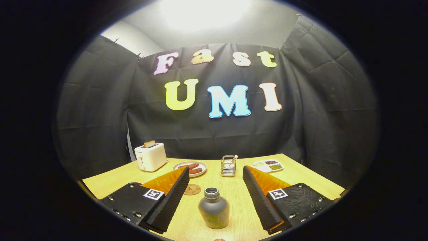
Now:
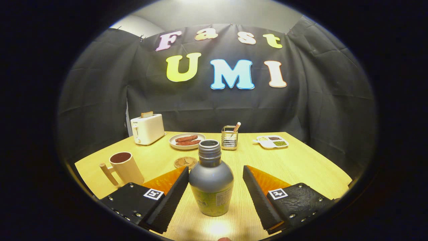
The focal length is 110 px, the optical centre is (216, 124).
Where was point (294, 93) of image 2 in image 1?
[289, 114]
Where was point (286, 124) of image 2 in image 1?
[283, 145]
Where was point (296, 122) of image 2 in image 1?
[292, 142]
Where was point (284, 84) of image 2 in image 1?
[279, 107]
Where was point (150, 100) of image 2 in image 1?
[151, 127]
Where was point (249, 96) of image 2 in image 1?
[246, 122]
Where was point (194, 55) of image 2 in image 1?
[191, 82]
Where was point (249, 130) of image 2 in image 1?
[247, 155]
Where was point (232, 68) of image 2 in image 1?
[228, 95]
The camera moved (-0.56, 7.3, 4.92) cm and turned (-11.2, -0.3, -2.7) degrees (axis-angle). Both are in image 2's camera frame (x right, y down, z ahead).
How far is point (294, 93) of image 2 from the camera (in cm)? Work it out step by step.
In image 1: (289, 114)
Lens distortion: too large to triangulate
Depth by eye ≈ 67.3 cm
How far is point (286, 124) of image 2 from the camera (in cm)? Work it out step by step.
In image 1: (283, 145)
Lens distortion: too large to triangulate
Depth by eye ≈ 73.1 cm
